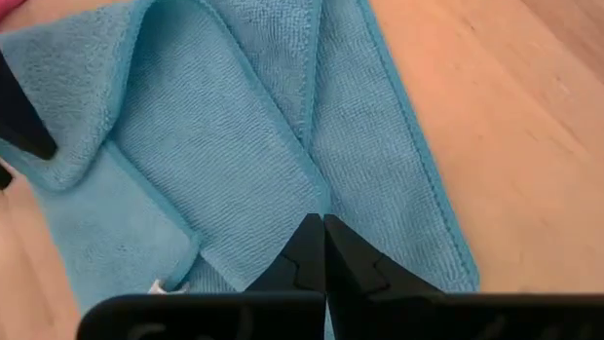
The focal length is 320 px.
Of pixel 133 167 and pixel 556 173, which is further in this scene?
pixel 133 167

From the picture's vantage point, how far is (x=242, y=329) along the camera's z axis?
0.036m

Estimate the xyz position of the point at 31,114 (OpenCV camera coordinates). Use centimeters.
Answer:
(-14.0, -2.9, 16.1)

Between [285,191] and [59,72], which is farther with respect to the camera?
[59,72]

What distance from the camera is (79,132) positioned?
16.5cm

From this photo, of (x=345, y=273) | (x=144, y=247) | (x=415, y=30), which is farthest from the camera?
(x=144, y=247)

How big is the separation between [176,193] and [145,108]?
50 millimetres

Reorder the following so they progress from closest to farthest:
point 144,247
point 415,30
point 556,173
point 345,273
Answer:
point 345,273 < point 556,173 < point 415,30 < point 144,247

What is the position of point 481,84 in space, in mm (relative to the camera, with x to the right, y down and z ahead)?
(72, -34, 127)

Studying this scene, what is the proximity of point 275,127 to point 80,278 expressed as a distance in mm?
139

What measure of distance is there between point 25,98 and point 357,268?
7.45 inches

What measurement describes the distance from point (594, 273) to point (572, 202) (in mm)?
25

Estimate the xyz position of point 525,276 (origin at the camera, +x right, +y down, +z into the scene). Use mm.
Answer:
(83, 39, 117)

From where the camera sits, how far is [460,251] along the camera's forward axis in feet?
0.398

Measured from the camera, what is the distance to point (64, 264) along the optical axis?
176mm

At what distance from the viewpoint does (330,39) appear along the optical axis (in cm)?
14.6

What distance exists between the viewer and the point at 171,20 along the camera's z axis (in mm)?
159

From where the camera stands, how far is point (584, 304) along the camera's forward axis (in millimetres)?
36

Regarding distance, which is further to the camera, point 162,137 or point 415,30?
point 162,137

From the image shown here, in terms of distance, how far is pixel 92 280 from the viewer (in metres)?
0.170

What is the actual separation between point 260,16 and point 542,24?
0.117 meters

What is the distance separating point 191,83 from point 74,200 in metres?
0.094

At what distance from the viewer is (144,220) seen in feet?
0.529
